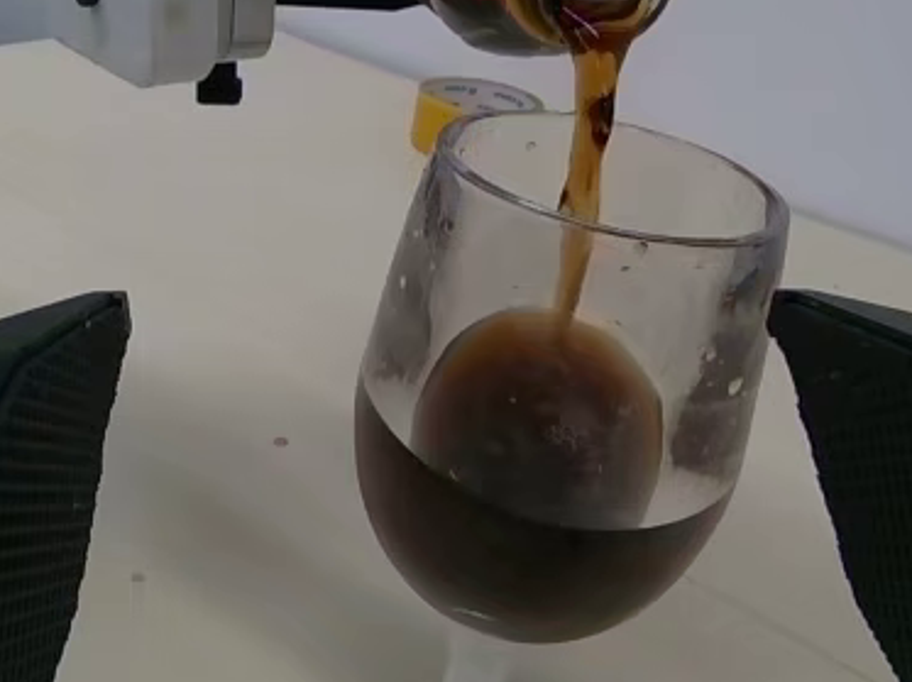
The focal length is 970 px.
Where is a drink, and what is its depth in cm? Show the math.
Pixel: (507, 504)
Endpoints: (440, 358), (624, 617)
Size in the image = √((624 − 440)² + (617 − 358)²) = 318 px
Actual size ≈ 5.5 cm
Distance from the camera = focal length × actual size ÷ size in the image = 970 × 5.5 ÷ 318 = 16.8 cm
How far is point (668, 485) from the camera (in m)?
0.155
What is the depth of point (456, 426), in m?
0.159
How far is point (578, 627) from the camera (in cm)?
16.5
